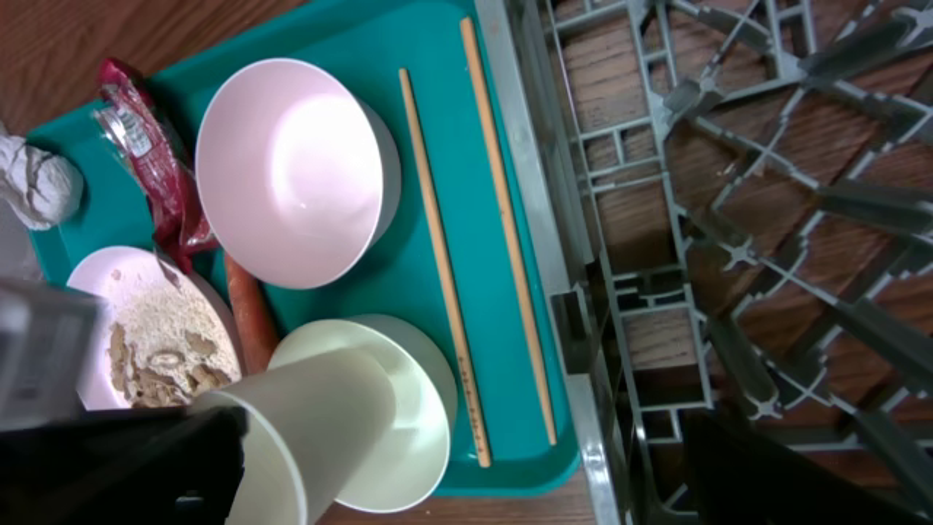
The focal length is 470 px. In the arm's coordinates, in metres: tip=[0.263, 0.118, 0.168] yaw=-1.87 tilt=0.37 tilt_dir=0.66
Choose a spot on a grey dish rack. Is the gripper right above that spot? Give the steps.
Grey dish rack: pixel (532, 96)
Spot straight below the gripper: (560, 259)
Gap right in the image ≈ -0.003 m
Gap up in the image ≈ 0.073 m
Image right, in the arm's axes = (cos(yaw), sin(yaw)) = (cos(-1.87), sin(-1.87)) = (-0.295, -0.956)
Image up, in the arm's axes = (-sin(yaw), cos(yaw)) = (0.956, -0.295)
Move = gap right · image right + gap up · image up = -0.003 · (-0.295, -0.956) + 0.073 · (0.956, -0.295) = (0.071, -0.019) m
New position = tip + move = (0.263, 0.118) + (0.071, -0.019) = (0.334, 0.099) m
Distance to move = √(0.071² + (-0.019)²) = 0.073 m
Lined up (within 0.02 m)? 0.073 ≥ 0.02, so no
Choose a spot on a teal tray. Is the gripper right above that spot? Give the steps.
Teal tray: pixel (360, 37)
Spot straight below the gripper: (560, 259)
Gap right in the image ≈ -0.117 m
Gap up in the image ≈ 0.119 m
Image right, in the arm's axes = (cos(yaw), sin(yaw)) = (cos(-1.87), sin(-1.87)) = (-0.295, -0.956)
Image up, in the arm's axes = (-sin(yaw), cos(yaw)) = (0.956, -0.295)
Move = gap right · image right + gap up · image up = -0.117 · (-0.295, -0.956) + 0.119 · (0.956, -0.295) = (0.148, 0.077) m
New position = tip + move = (0.263, 0.118) + (0.148, 0.077) = (0.411, 0.195) m
Distance to move = √(0.148² + 0.077²) = 0.167 m
Lined up (within 0.02 m)? 0.167 ≥ 0.02, so no
